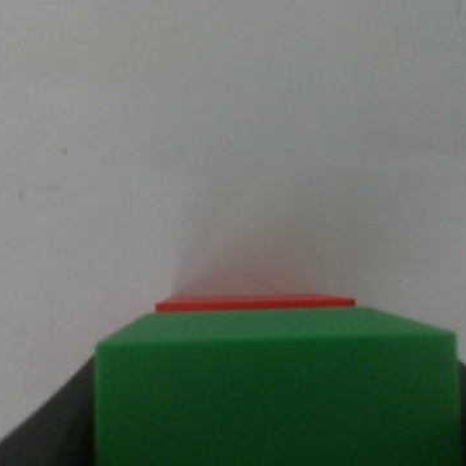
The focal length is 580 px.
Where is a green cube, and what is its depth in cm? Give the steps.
Pixel: (298, 386)
Edge pixels: (96, 385), (458, 386)
Size in the image = sqrt((458 - 96)^2 + (386 - 385)^2) = 362 px
True size ≈ 5.5 cm
Distance from the camera = focal length * true size / size in the image = 580 * 5.5 / 362 = 8.8 cm
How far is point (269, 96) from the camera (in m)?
0.198
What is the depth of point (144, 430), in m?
0.090
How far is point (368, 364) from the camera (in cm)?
9.3
